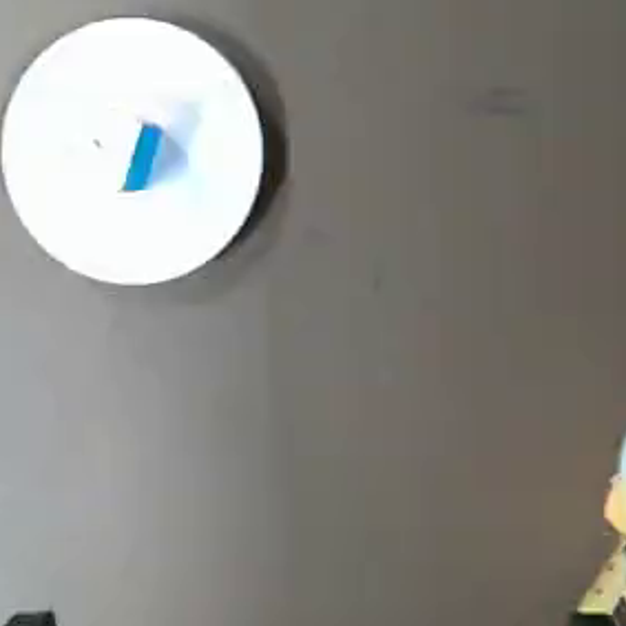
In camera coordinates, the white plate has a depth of 60.1 cm.
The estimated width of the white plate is 18.5 cm.
